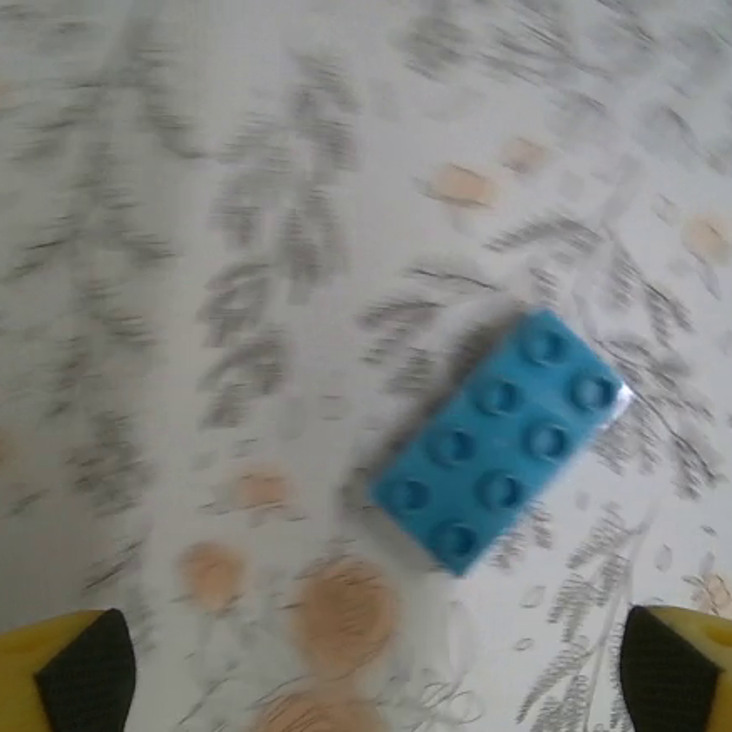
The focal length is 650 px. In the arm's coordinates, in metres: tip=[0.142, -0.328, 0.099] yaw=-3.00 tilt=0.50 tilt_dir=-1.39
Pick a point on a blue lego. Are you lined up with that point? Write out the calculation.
Blue lego: at (535, 400)
Going straight down, the gripper lands at: (379, 541)
Offset right in the picture ≈ 0.039 m
Offset up in the picture ≈ 0.037 m
Picture right, in the arm's axes = (cos(yaw), sin(yaw)) = (cos(-3.00), sin(-3.00)) = (-0.990, -0.141)
Picture up, in the arm's axes = (-sin(yaw), cos(yaw)) = (0.141, -0.990)
Move = offset right * picture right + offset up * picture up = 0.039 * (-0.990, -0.141) + 0.037 * (0.141, -0.990) = (-0.033, -0.042) m
Goal = tip + move = (0.142, -0.328) + (-0.033, -0.042) = (0.109, -0.370) m
Length of the move = sqrt((-0.033)^2 + (-0.042)^2) = 0.053 m
Lined up (within 0.02 m)? 0.053 >= 0.02, so no
